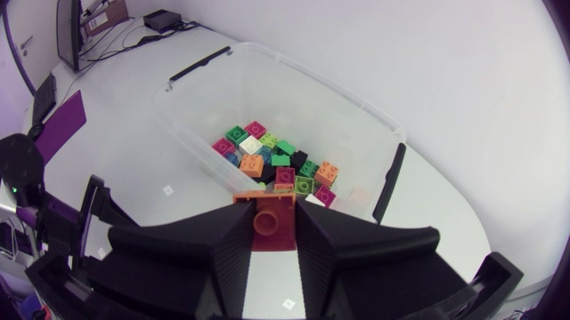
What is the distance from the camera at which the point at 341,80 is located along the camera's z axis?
49.7 cm

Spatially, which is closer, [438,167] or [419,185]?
[419,185]

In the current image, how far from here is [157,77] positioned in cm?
49.5

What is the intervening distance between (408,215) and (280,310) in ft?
1.010

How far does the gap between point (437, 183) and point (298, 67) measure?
1.475 ft

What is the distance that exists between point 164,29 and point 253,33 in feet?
1.443

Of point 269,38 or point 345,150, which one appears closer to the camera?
point 345,150

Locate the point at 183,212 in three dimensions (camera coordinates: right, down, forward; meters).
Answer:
(-0.160, 0.108, 0.307)

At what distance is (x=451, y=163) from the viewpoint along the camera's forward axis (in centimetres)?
39.1

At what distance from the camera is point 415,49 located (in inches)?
12.37

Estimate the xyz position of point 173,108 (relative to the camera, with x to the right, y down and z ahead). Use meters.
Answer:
(-0.140, -0.057, 0.245)

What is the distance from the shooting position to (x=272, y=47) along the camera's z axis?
1.878 ft

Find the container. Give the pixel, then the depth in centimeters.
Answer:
(198, 117), 29.6 centimeters

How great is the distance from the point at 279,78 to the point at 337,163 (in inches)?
6.48

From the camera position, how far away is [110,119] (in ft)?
1.302

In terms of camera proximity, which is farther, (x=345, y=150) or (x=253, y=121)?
(x=253, y=121)

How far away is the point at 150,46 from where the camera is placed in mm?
601

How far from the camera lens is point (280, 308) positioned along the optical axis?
0.790 feet
